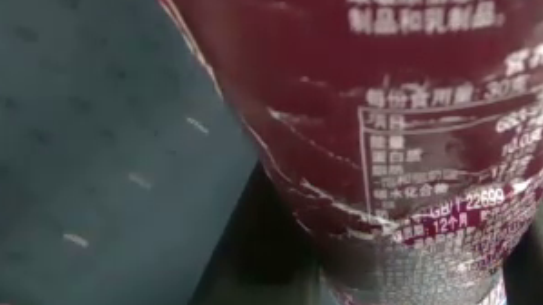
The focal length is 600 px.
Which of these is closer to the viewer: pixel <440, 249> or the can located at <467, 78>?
The can located at <467, 78>
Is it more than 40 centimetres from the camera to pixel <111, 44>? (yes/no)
No
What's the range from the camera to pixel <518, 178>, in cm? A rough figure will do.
6 centimetres
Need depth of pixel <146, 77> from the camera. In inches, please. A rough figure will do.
13 inches
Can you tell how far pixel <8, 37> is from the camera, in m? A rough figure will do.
0.27 metres
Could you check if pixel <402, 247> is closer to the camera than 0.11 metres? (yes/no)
Yes
